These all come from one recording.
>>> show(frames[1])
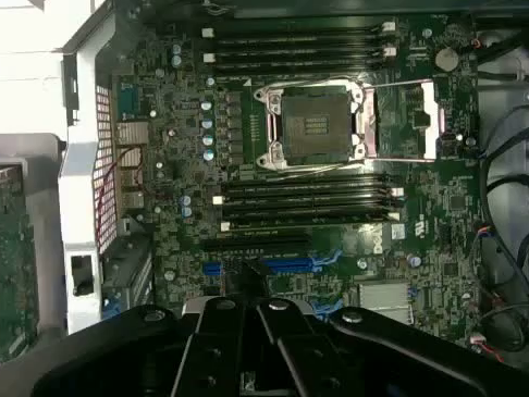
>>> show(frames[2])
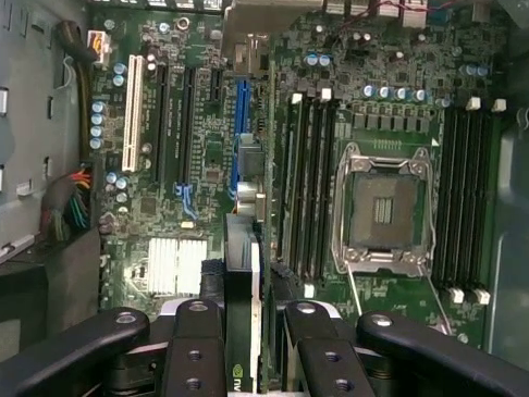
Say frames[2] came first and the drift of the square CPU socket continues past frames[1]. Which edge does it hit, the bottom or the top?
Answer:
The top.
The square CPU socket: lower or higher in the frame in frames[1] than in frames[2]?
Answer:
Higher.
